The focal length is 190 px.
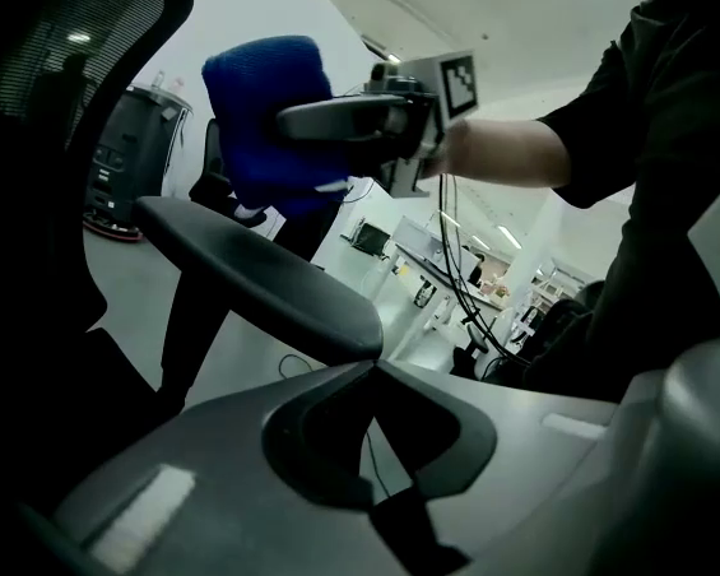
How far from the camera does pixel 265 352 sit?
1.028 m

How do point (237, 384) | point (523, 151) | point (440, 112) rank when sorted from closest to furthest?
point (440, 112), point (523, 151), point (237, 384)

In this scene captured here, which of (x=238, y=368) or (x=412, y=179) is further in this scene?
(x=238, y=368)

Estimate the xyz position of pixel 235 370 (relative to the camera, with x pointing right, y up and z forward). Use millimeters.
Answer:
(-623, -420, 853)

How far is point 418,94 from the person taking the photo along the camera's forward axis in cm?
10.5

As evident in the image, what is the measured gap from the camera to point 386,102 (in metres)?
0.107

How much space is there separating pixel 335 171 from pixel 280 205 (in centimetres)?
5.9

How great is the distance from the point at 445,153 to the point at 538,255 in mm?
2282

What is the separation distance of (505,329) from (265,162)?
3.568 feet

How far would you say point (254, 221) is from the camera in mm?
1407

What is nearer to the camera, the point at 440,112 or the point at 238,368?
the point at 440,112

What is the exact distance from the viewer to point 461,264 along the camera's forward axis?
1.449 metres

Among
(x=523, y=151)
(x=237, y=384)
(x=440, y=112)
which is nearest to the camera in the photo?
(x=440, y=112)

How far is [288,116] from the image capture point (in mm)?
94

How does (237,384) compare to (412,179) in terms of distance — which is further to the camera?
(237,384)

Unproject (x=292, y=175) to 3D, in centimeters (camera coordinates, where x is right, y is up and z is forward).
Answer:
(-5.5, 8.9, 13.5)

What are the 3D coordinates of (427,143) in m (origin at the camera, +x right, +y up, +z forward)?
(0.057, 0.124, 0.133)

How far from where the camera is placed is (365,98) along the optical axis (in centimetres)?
10.3

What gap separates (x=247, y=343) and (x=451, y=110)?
1.251m

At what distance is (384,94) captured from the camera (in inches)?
4.61

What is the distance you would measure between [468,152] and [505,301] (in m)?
1.969

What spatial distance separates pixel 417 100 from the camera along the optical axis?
10.9 cm

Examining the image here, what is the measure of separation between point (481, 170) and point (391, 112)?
0.473 feet
